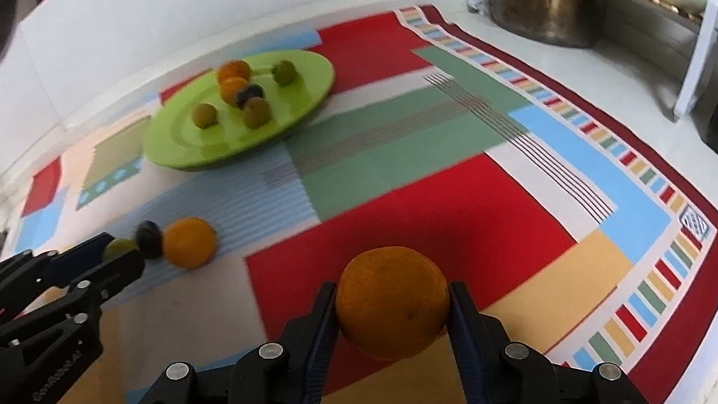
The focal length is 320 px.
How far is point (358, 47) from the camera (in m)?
0.390
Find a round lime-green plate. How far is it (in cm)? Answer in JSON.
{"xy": [173, 143], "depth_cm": 26.4}
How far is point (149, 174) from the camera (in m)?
0.254
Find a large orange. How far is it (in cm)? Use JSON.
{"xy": [392, 300], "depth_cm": 9.3}
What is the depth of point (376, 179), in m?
0.226
